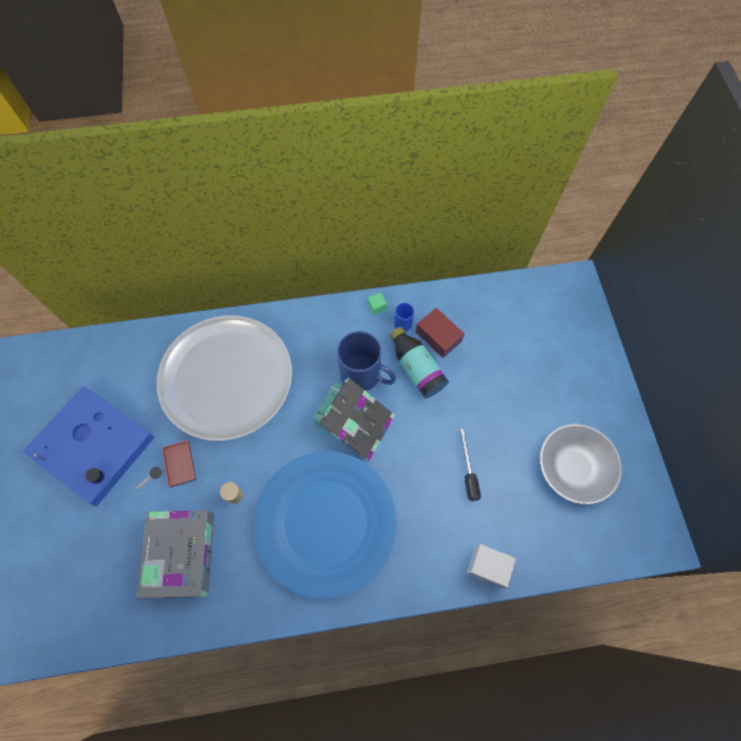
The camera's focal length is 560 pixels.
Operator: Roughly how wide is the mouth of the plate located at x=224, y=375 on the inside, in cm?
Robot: 25 centimeters
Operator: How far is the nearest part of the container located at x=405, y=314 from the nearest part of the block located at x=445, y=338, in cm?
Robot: 1 centimeter
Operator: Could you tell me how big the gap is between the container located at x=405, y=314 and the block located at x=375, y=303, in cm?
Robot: 3 centimeters
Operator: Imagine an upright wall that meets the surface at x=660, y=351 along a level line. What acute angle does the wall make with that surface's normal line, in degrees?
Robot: 90°
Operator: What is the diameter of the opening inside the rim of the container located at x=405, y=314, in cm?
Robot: 3 centimeters
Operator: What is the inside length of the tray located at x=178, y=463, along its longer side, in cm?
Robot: 7 centimeters
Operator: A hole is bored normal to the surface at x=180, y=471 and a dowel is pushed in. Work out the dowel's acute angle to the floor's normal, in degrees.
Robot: 0°
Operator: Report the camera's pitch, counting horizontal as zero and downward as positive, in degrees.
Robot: 68°
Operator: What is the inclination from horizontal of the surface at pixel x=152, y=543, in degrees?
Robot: 0°
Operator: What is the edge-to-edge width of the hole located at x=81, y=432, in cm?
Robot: 3 centimeters
